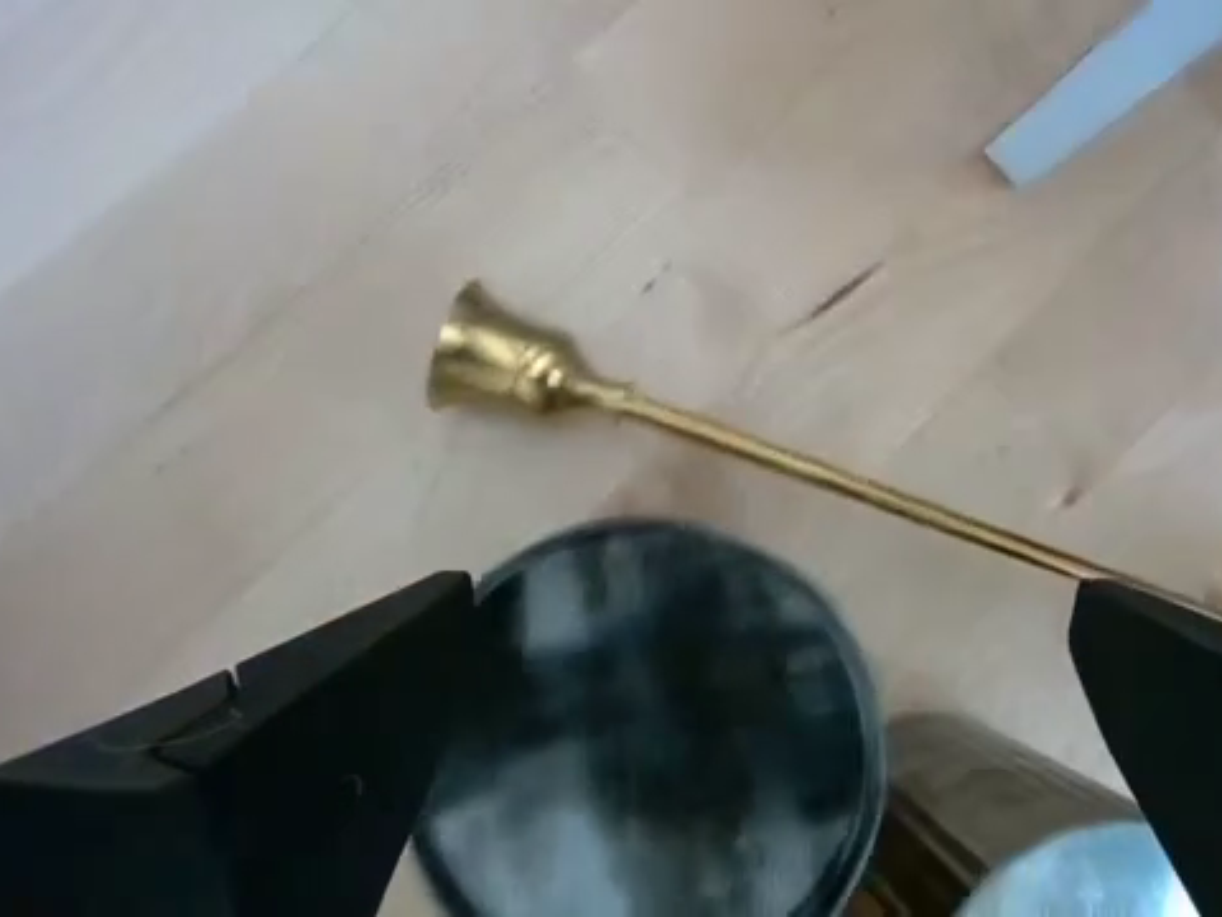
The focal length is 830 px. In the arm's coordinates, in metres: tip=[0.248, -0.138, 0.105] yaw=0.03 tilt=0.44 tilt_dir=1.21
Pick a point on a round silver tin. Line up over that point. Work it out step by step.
Round silver tin: pixel (645, 701)
Where the gripper would land: (724, 591)
Offset right in the picture ≈ -0.014 m
Offset up in the picture ≈ -0.018 m
Picture right, in the arm's axes = (cos(yaw), sin(yaw)) = (cos(0.03), sin(0.03)) = (1.000, 0.030)
Picture up, in the arm's axes = (-sin(yaw), cos(yaw)) = (-0.030, 1.000)
Move = offset right × picture right + offset up × picture up = -0.014 × (1.000, 0.030) + (-0.018) × (-0.030, 1.000) = (-0.013, -0.018) m
New position = tip + move = (0.248, -0.138) + (-0.013, -0.018) = (0.235, -0.156) m
Distance to move = √((-0.013)² + (-0.018)²) = 0.022 m
Lined up before moving (within 0.02 m)? 0.022 ≥ 0.02, so no
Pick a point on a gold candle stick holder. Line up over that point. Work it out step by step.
Gold candle stick holder: pixel (892, 497)
Where the gripper would land: (724, 591)
Offset right in the picture ≈ 0.065 m
Offset up in the picture ≈ 0.017 m
Picture right, in the arm's axes = (cos(yaw), sin(yaw)) = (cos(0.03), sin(0.03)) = (1.000, 0.030)
Picture up, in the arm's axes = (-sin(yaw), cos(yaw)) = (-0.030, 1.000)
Move = offset right × picture right + offset up × picture up = 0.065 × (1.000, 0.030) + 0.017 × (-0.030, 1.000) = (0.064, 0.019) m
New position = tip + move = (0.248, -0.138) + (0.064, 0.019) = (0.312, -0.119) m
Distance to move = √(0.064² + 0.019²) = 0.067 m
Lined up before moving (within 0.02 m)? 0.067 ≥ 0.02, so no
